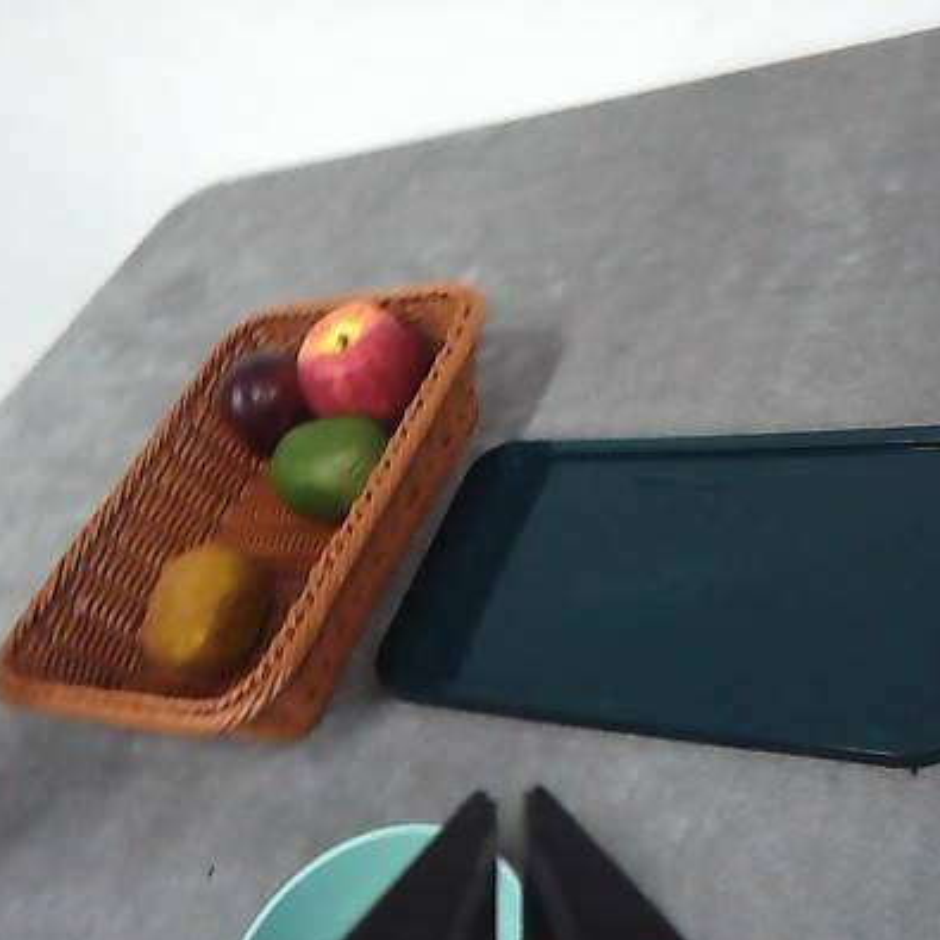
Which way is the green fruit, left or right of the gripper jaws?
It's left for the green fruit.
In a straight line, how far is the plate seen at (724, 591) from the fingertips in meters?
Distance is 0.348 m.
How far to the side of the end effector does the yellowish fruit lie in meters?
From here, 0.147 m to the left.
What's the depth of the yellowish fruit in this frame in meters?
About 0.526 m.
